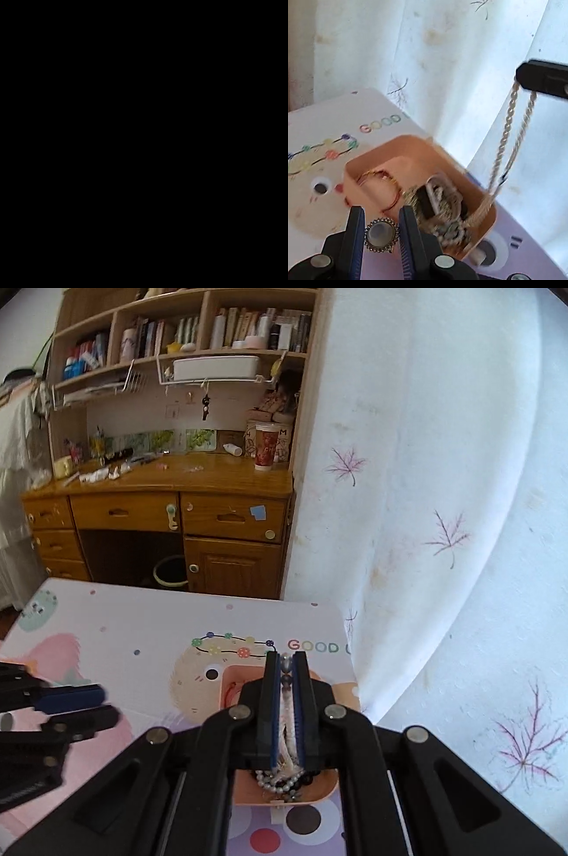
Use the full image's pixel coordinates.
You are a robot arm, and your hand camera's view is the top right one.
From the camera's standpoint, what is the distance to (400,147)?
1.195ft

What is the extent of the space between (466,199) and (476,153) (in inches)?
3.05

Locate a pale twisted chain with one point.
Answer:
(508,125)

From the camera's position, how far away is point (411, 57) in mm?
388

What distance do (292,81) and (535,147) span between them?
2.079 ft

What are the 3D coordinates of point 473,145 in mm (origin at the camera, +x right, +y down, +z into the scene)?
(75, 9, 407)

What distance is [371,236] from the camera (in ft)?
0.381

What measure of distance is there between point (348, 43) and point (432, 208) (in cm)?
34.0

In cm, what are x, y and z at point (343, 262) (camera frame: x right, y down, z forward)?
(-2.6, 4.0, 7.1)

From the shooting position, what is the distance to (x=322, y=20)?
1.255 feet

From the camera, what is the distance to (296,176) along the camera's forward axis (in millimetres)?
299

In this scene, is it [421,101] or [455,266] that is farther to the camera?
[421,101]

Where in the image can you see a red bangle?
(379,185)

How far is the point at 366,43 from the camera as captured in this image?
45.2 centimetres

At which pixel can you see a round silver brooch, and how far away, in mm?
(381,234), 118 mm

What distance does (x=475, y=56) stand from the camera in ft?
1.213

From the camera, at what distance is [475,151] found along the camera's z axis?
40.2cm

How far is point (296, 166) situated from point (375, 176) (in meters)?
0.112

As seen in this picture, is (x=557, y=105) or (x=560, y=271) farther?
(x=560, y=271)

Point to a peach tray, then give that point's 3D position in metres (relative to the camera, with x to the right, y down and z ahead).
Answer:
(399, 152), at (-0.043, 0.019, 0.372)
